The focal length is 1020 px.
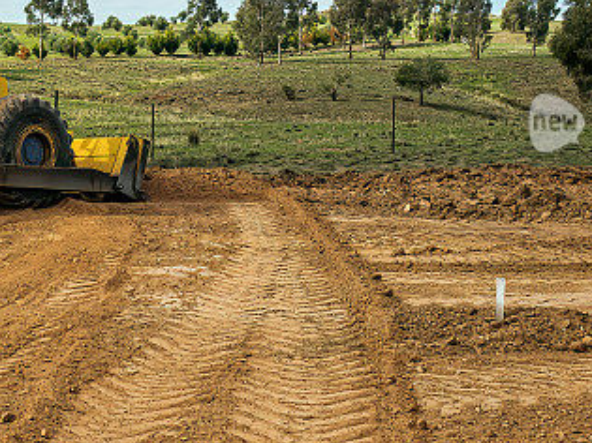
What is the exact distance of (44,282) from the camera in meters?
10.5

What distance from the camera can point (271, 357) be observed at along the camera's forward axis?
8252 millimetres

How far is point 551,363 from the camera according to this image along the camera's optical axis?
8432mm

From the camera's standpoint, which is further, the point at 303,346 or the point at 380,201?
the point at 380,201

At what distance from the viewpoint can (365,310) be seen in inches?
393

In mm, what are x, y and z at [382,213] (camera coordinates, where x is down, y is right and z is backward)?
(-160, 1423, -17315)

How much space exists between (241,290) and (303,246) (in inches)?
111

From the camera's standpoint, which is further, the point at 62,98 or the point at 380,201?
the point at 62,98

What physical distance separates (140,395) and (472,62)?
64887 mm

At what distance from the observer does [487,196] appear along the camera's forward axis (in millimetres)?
18877

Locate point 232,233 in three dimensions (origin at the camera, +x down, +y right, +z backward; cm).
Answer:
(16, -90, -1425)

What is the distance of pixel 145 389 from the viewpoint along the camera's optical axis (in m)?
7.28

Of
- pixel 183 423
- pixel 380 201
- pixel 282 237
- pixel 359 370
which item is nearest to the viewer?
pixel 183 423

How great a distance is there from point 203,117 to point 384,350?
32.8 meters

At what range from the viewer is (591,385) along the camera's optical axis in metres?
7.85

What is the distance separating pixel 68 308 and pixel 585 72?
35.0 metres

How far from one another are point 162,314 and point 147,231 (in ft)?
14.4

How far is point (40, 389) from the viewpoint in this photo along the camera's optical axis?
23.3 feet

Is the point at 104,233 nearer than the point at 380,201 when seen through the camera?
Yes

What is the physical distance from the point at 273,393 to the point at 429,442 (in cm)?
128

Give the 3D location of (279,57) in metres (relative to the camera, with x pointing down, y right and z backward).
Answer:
(-12.70, -1.33, -77.96)

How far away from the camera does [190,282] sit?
429 inches

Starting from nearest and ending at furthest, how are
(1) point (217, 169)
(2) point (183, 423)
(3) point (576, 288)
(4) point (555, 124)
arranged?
(2) point (183, 423) < (3) point (576, 288) < (1) point (217, 169) < (4) point (555, 124)
